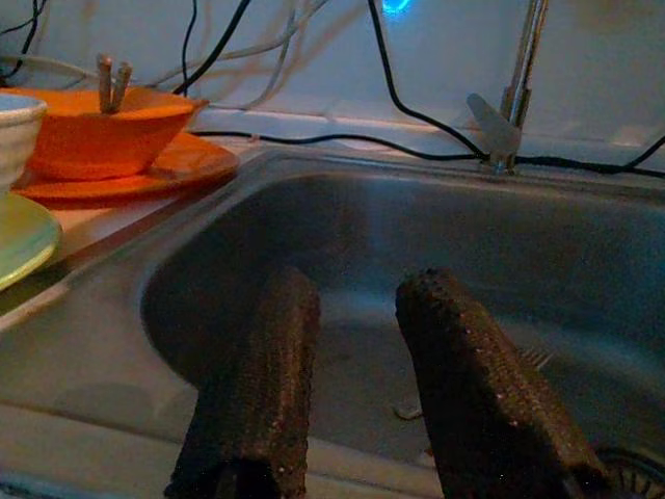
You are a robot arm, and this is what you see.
For this image, determine the depth of the surface at (514, 35). I need it in centimetres. No need to be exact. Write numbers in words.
forty-three centimetres

Guess how far the surface at (553, 159) is from the lens. I need it in centimetres. No need to be exact. Write numbers in words.
forty-seven centimetres

From the surface at (514, 35), how far is the surface at (647, 460) (centimetres)? No need to be exact. Write numbers in words.
forty-one centimetres

Measure the straight-line distance from the surface at (45, 359) to the surface at (629, 103). I need it in centimetres. No need to be exact. Write numbers in words.
fifty-four centimetres

Find the distance between the surface at (45, 359) and the camera. I need it in centimetres. No need to be exact. Write numbers in words.
fourteen centimetres

